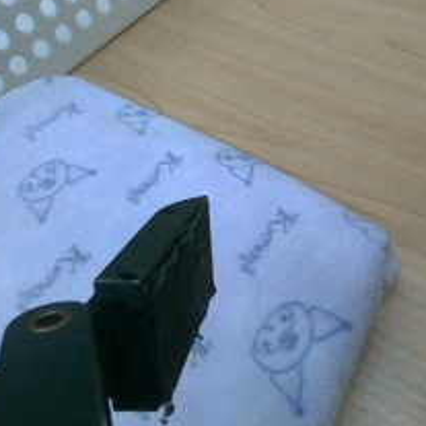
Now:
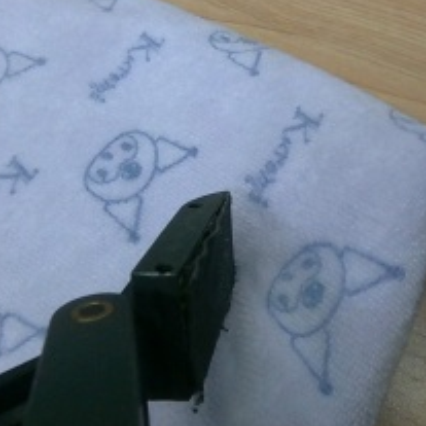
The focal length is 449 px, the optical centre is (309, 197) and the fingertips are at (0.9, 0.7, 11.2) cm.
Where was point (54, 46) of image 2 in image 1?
[102, 160]
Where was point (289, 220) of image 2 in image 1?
[271, 285]
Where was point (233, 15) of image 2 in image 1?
[233, 129]
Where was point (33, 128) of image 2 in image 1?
[87, 223]
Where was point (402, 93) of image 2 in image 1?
[359, 192]
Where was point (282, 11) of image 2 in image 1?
[270, 126]
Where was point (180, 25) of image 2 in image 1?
[194, 146]
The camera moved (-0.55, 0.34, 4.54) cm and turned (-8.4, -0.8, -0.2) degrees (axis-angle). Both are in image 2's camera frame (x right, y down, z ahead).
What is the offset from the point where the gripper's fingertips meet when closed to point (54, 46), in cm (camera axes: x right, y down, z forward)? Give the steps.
Same point in image 1: (102, 160)
Lens distortion: small
Corrected for the turn = (102, 160) rotated by (8.4, 0.8, 0.2) degrees = (105, 92)
Shift in x = 105 - 54 = 51 px
Pixels from centre = 105 - 309 = -204 px
Depth = (focal length * move right - pixels from centre * move ahead) / shift = (449 * (-0.55) - (-204) * 4.54) / 51 = (-246.95 - (-926.16)) / 51 = 679.21 / 51 = 13.3 cm
Right of the camera = (x - centre x) * depth / focal length = (54 - 309) * 13.3 / 449 = -7.6 cm
Down from the camera = (y - centre y) * depth / focal length = (46 - 197) * 13.3 / 449 = -4.5 cm
From the fingertips = (right, down, depth) - fingertips = (-7.6, -4.5, 13.3) - (0.9, 0.7, 11.2) = (-8.5, -5.2, 2.1) cm
Between the fingers? no
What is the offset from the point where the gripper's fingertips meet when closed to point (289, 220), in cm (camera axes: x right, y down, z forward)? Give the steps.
Same point in image 1: (271, 285)
Lens distortion: small
Corrected for the turn = (271, 285) rotated by (8.4, 0.8, 0.2) degrees = (278, 218)
Shift in x = 278 - 289 = -11 px
Pixels from centre = 278 - 309 = -31 px
Depth = (focal length * move right - pixels from centre * move ahead) / shift = (449 * (-0.55) - (-31) * 4.54) / (-11) = (-246.95 - (-140.74)) / (-11) = -106.21 / (-11) = 9.7 cm
Right of the camera = (x - centre x) * depth / focal length = (289 - 309) * 9.7 / 449 = -0.4 cm
Down from the camera = (y - centre y) * depth / focal length = (220 - 197) * 9.7 / 449 = 0.5 cm
From the fingertips = (right, down, depth) - fingertips = (-0.4, 0.5, 9.7) - (0.9, 0.7, 11.2) = (-1.3, -0.2, -1.5) cm
Between the fingers? yes
